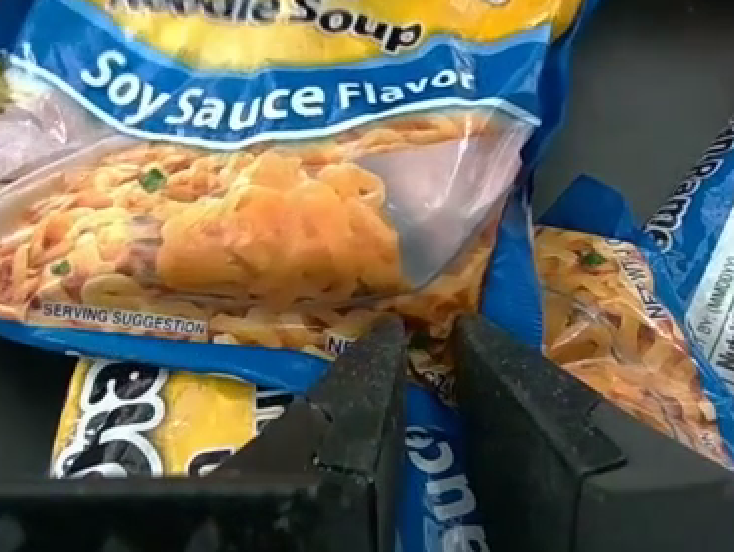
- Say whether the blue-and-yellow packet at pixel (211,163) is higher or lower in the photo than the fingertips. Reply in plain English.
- The blue-and-yellow packet at pixel (211,163) is higher in the photo.
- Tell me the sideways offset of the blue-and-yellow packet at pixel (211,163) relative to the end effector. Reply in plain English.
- The side-to-side move that centers the gripper on the blue-and-yellow packet at pixel (211,163) is 37 millimeters to the left.
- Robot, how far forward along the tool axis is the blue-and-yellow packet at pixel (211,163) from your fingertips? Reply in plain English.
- Counting only the direction the gripper points, the blue-and-yellow packet at pixel (211,163) is ahead of the jaw tips by 8 millimeters.
